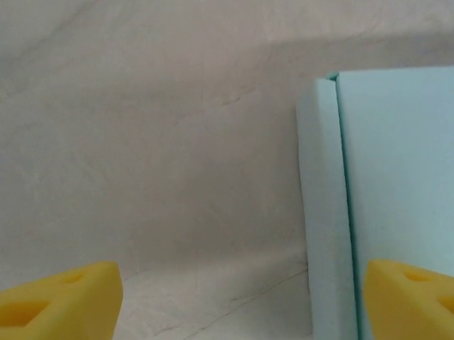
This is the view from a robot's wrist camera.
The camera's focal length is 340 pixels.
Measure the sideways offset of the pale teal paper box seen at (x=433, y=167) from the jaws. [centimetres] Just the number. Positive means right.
6.2
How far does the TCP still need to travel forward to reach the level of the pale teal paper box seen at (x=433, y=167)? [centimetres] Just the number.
2.7
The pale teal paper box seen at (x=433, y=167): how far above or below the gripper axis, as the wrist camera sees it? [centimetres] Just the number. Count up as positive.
2.0
